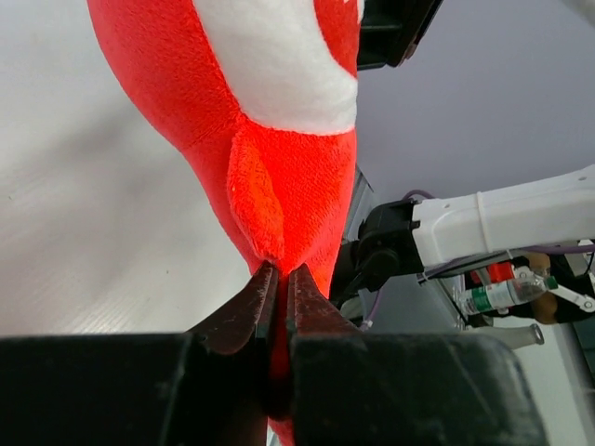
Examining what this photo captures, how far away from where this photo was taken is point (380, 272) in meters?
0.401

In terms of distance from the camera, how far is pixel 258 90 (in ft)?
0.422

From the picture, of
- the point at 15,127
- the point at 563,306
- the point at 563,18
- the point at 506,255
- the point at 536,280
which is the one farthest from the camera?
the point at 563,306

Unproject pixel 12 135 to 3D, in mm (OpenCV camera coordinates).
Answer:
(-202, -65, 252)

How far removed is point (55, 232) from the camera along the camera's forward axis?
0.252 m

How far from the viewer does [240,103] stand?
0.433 ft

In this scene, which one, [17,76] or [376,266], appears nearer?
[17,76]

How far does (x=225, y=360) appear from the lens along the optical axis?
0.044 m

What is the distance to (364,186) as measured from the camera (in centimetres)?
71.1

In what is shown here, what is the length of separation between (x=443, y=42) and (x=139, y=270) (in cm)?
54.6

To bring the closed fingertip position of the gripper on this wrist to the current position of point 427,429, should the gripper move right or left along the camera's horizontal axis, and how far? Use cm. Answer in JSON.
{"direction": "right", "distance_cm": 1.6}

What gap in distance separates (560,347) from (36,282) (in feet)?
8.500

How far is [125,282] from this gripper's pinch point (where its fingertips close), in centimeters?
18.5

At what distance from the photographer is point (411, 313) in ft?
2.290

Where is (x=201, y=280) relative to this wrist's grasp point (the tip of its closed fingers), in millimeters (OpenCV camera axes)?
(-86, 32, 188)

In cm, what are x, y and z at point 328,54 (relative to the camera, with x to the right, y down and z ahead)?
(1.0, -6.3, 13.2)

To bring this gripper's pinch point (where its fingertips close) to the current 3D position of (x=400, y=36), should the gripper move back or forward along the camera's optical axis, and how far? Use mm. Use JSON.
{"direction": "forward", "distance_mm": 70}

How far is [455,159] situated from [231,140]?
0.611 metres

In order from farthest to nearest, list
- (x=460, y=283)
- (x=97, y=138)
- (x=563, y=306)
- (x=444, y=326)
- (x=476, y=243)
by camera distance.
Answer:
(x=563, y=306) > (x=460, y=283) > (x=444, y=326) > (x=476, y=243) > (x=97, y=138)

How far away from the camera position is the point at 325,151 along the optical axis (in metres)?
0.145

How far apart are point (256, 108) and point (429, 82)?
55.5 centimetres

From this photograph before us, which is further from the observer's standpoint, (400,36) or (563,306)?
(563,306)

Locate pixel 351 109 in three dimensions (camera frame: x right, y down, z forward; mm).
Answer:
(21, -49, 149)

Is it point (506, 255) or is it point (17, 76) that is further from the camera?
point (506, 255)

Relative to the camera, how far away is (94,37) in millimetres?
336

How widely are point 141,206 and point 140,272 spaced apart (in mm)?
59
